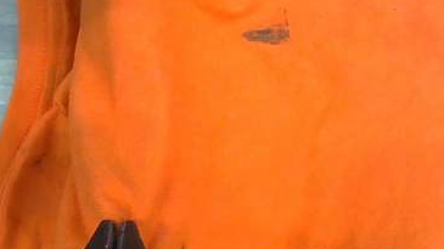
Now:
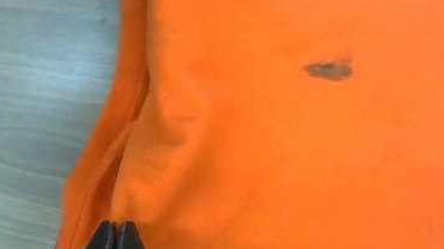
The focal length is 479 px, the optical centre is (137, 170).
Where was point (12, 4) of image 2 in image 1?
out of view
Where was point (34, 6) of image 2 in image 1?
out of view
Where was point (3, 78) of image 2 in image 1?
out of view
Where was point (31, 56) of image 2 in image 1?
out of view
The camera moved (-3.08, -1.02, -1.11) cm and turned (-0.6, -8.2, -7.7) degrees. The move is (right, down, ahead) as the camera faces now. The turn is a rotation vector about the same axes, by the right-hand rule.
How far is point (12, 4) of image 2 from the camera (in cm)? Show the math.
Same point in image 1: out of view, so can't triangulate
Estimated depth ≈ 28.5 cm
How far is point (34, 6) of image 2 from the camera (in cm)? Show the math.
Same point in image 1: out of view, so can't triangulate
Estimated depth ≈ 28.1 cm
